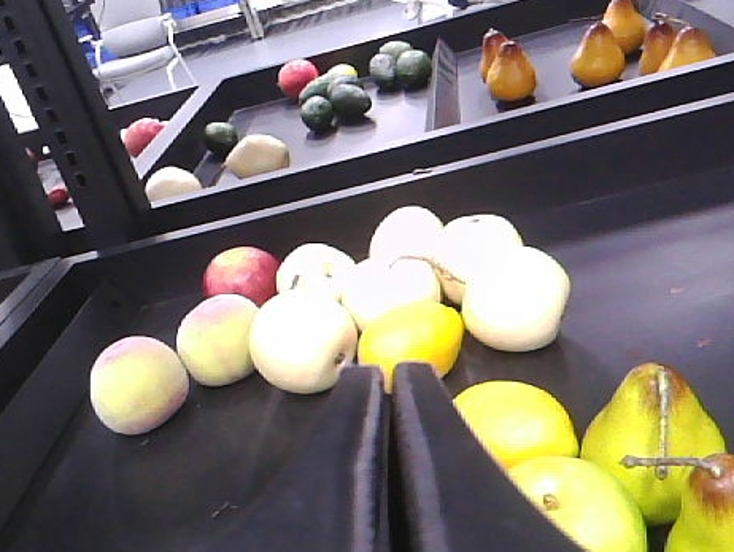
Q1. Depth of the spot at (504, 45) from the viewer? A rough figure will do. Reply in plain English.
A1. The depth is 114 centimetres.

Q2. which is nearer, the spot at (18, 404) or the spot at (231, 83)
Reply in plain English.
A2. The spot at (18, 404) is the nearer one.

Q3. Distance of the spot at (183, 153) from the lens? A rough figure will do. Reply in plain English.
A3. The spot at (183, 153) sits about 126 centimetres away.

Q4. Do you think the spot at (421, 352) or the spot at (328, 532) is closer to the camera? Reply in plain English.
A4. The spot at (328, 532), by the look of it.

